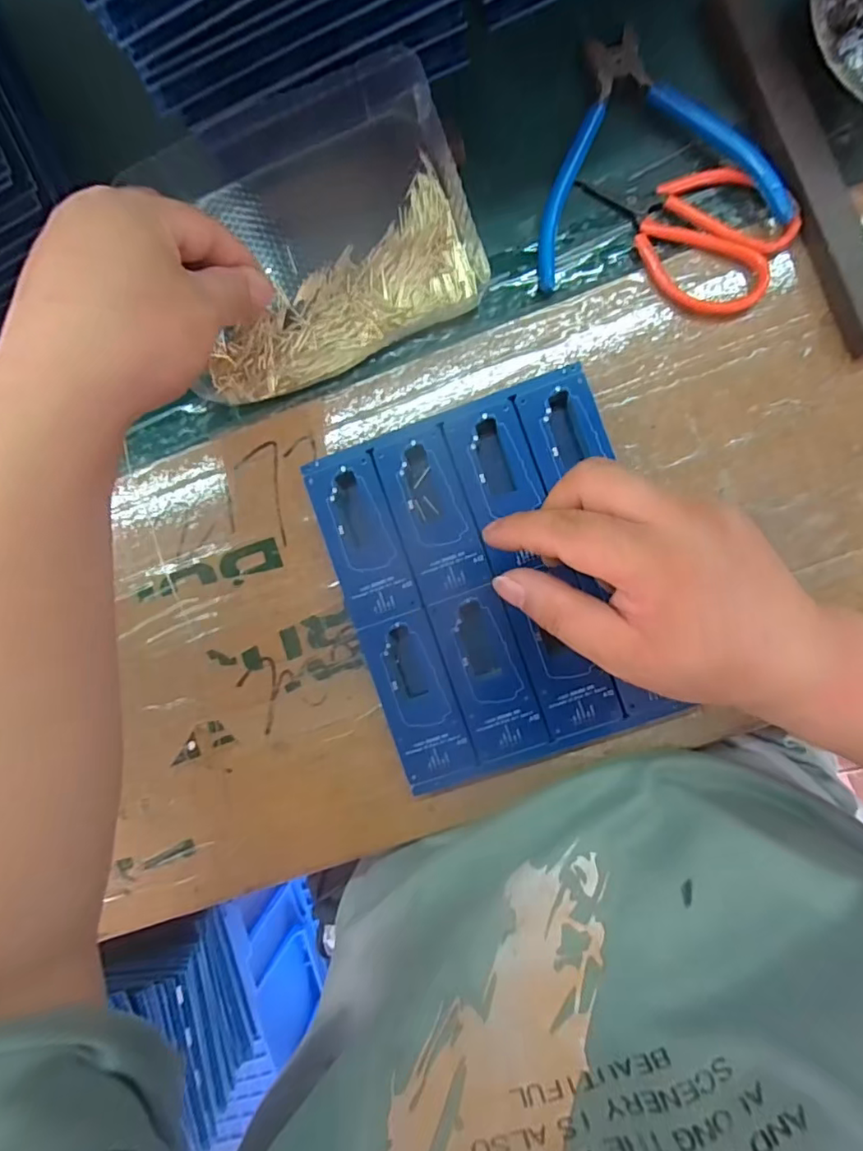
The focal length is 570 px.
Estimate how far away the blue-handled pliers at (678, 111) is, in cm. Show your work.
Edge pixels: (631, 29), (542, 292)
Real size across the line of sight ~ 15.1 cm
Size in the image = sqrt((631 - 542)**2 + (292 - 29)**2) = 278 px
Depth = focal length * real size / size in the image = 570 * 15.1 / 278 = 31.0 cm
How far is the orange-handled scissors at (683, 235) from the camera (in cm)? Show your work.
Edge pixels: (575, 181), (801, 227)
Real size across the line of sight ~ 12.4 cm
Size in the image = sqrt((801 - 575)**2 + (227 - 181)**2) = 231 px
Depth = focal length * real size / size in the image = 570 * 12.4 / 231 = 30.6 cm
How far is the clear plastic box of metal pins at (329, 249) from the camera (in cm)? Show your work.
Edge pixels: (120, 181), (422, 65)
Real size across the line of sight ~ 18.1 cm
Size in the image = sqrt((422 - 120)**2 + (181 - 65)**2) = 324 px
Depth = focal length * real size / size in the image = 570 * 18.1 / 324 = 31.8 cm
